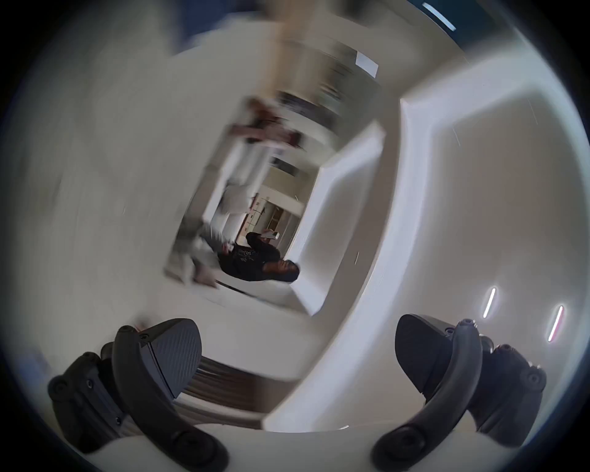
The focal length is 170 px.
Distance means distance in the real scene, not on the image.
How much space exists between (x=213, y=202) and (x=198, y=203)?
0.718ft

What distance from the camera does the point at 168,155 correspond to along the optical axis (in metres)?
0.493

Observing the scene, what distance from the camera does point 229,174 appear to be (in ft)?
6.425

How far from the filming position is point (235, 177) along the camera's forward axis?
223.3cm

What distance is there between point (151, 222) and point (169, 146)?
369 mm

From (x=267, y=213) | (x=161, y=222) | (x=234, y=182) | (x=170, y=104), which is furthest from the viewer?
(x=267, y=213)

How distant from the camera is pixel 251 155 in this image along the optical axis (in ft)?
7.445

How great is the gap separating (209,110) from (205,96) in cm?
9.4

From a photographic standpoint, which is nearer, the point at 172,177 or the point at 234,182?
the point at 172,177

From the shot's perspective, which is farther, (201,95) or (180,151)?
(180,151)

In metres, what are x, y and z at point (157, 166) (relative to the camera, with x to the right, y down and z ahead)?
(-0.486, -0.249, 0.465)

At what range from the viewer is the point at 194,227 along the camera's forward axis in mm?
1727

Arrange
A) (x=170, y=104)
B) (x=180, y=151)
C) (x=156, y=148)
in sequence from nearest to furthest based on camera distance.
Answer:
(x=170, y=104), (x=156, y=148), (x=180, y=151)

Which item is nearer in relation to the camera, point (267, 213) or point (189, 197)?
point (189, 197)

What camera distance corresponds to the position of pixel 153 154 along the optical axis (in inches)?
15.93

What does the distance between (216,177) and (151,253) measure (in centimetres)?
121.8

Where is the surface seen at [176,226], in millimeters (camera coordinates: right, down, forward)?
(-757, -66, 956)

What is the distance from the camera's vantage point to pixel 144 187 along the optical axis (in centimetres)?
45.6

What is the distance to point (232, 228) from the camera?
2409 mm

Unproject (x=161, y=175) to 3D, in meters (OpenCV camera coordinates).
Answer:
(-0.515, -0.233, 0.524)

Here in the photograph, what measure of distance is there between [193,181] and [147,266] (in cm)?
57.9

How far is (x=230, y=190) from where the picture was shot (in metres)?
2.235

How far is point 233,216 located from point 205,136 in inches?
71.36
